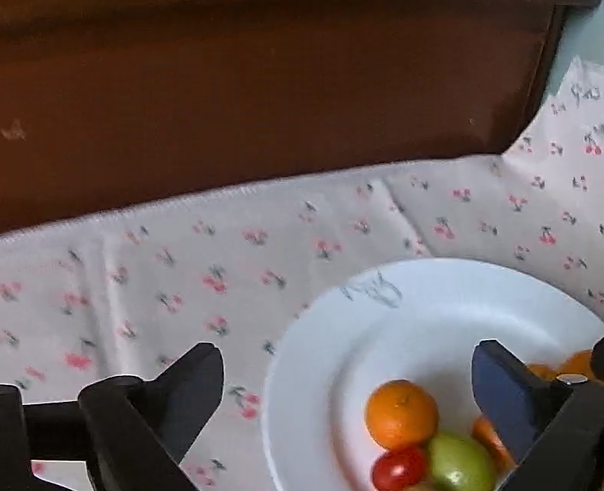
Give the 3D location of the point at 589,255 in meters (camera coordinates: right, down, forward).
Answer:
(0.198, 0.008, 0.360)

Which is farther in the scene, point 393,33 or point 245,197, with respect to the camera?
point 245,197

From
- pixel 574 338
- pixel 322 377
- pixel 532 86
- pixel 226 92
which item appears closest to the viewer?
pixel 322 377

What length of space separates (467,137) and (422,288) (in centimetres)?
16.4

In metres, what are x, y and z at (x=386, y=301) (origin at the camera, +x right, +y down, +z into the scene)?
(0.045, 0.031, 0.306)

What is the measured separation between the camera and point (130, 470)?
7.4cm

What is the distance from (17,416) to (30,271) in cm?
25.5

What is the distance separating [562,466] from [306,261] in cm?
27.2

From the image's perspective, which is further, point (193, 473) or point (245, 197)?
point (245, 197)

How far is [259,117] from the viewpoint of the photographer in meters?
0.348

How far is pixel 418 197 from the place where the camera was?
1.268 ft

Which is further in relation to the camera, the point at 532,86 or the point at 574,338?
the point at 532,86

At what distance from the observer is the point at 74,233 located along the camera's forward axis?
0.333m

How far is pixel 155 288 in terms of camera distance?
1.025ft

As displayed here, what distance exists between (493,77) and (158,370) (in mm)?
304

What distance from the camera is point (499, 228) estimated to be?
374mm

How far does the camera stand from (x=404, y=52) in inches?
13.70

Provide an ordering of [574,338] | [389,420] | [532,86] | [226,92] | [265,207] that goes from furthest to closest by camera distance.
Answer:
1. [532,86]
2. [265,207]
3. [226,92]
4. [574,338]
5. [389,420]

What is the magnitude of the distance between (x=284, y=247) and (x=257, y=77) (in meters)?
0.103

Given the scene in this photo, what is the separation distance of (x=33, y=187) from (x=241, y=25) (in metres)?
0.160

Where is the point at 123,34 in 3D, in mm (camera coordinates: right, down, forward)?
(-97, -111, 279)

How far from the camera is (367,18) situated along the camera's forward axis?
0.321 metres

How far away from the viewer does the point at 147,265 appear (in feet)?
1.061
